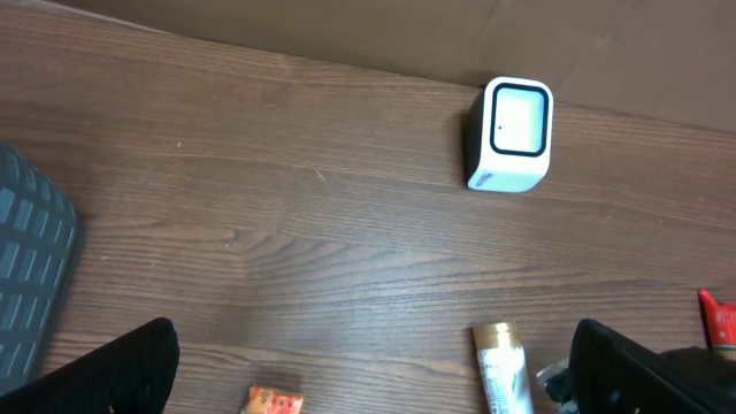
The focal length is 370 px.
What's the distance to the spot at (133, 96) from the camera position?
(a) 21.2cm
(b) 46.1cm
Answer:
b
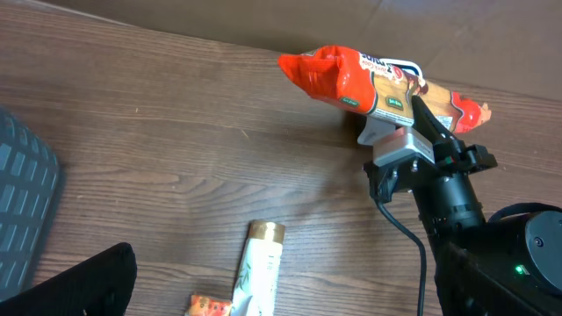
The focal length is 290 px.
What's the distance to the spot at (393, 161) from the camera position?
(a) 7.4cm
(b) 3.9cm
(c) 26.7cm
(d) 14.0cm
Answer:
c
